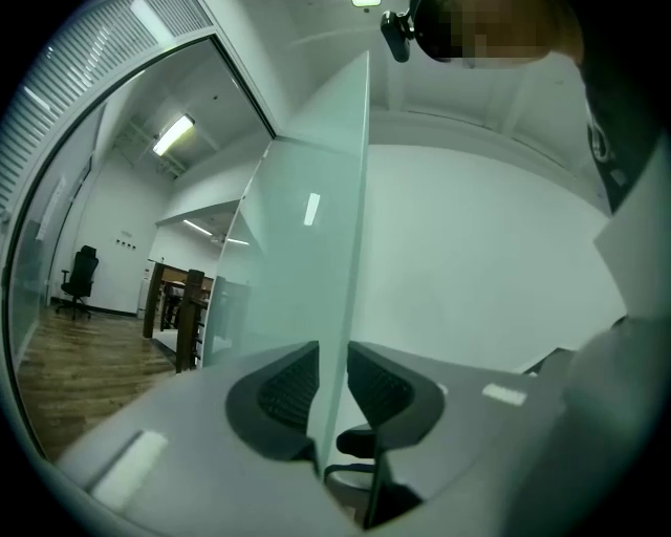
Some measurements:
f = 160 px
Point (370, 196) from point (442, 266), distance (centimetres)? 56 cm
Check the photo: how much farther is point (232, 209) than point (390, 259) (centimetres)? 83 cm
What's the z-distance of point (442, 266) from the camera (centimetres)? 66 cm
is point (460, 275) nearer to camera compared to point (370, 196)
Yes or no? yes
Quick check: how far is point (451, 292) from point (460, 275) (centimetres)? 10 cm
For this image, determine the depth of point (427, 273). Answer in centimetres. 68 cm
What distance separates point (232, 209) from point (390, 259) (centimetres)? 177 cm
In this picture, how far from the camera is point (451, 292) (centimetres)? 62 cm
